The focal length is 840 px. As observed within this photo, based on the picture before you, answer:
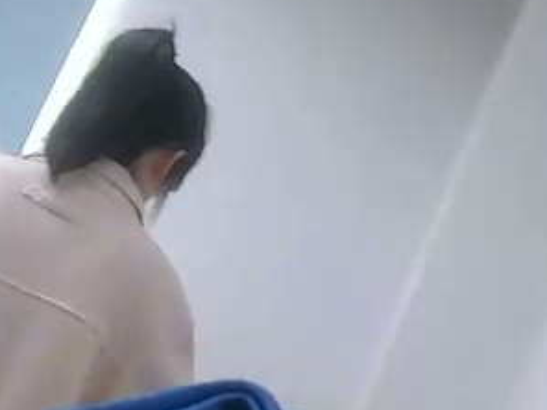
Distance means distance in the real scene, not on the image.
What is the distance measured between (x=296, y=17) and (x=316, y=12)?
46 millimetres

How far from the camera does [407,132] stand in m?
1.749

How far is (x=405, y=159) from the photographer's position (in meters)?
1.731

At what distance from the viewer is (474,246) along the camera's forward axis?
156.3 cm

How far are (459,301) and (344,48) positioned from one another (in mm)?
621

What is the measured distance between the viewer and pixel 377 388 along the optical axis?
1.516 meters

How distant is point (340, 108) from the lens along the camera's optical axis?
1.792m

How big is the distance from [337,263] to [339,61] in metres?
0.441

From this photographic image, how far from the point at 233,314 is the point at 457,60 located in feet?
2.320

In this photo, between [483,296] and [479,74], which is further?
[479,74]

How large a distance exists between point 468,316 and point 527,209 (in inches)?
9.24

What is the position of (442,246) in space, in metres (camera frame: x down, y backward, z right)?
(0.078, -1.578, 0.321)

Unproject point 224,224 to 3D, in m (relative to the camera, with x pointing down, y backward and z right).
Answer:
(0.041, -1.762, -0.102)

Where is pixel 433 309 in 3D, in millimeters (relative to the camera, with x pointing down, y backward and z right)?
(194, -1541, 298)

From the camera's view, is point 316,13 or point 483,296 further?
point 316,13

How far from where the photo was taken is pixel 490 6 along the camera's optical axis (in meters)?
1.793

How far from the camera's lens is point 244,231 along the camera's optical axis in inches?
68.86

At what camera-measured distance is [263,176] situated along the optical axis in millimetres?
1777

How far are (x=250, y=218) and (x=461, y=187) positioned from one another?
0.440 meters

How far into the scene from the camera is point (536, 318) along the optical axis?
149.0cm
